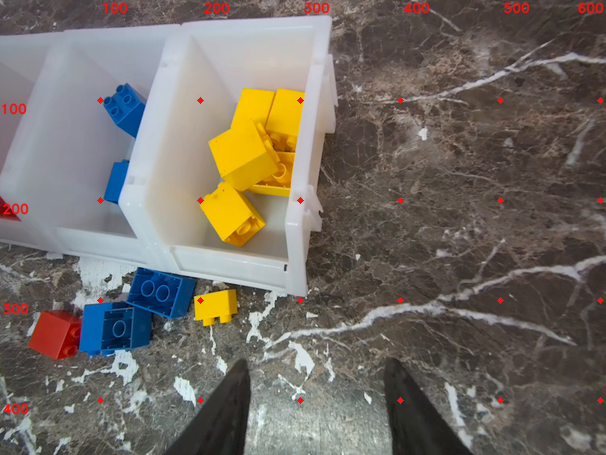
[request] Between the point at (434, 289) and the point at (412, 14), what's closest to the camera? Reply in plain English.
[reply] Between the point at (434, 289) and the point at (412, 14), the lens is nearest to the point at (434, 289).
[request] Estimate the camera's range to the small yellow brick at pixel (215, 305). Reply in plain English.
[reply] The distance between the lens and the small yellow brick at pixel (215, 305) is 21.9 cm.
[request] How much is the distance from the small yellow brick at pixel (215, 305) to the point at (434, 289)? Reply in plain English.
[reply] The estimated distance from the point at (434, 289) to the small yellow brick at pixel (215, 305) is 17.8 cm.
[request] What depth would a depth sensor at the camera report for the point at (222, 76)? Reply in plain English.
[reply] The point at (222, 76) is at a depth of 23.3 cm.
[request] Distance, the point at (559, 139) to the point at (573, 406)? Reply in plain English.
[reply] The vector from the point at (559, 139) to the point at (573, 406) has a length of 18.4 cm.
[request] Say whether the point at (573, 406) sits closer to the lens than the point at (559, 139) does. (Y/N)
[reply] Y.
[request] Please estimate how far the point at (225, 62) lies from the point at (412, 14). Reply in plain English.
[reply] As the crow flies, the point at (225, 62) to the point at (412, 14) is 19.2 cm.
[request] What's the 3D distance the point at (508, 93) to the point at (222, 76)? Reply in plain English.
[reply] The point at (508, 93) and the point at (222, 76) are 25.2 cm apart.
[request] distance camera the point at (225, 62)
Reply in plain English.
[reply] From the viewpoint of this photo, the point at (225, 62) is 21.7 cm away.
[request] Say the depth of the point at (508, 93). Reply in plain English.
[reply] The point at (508, 93) sits 21.4 cm from the camera.
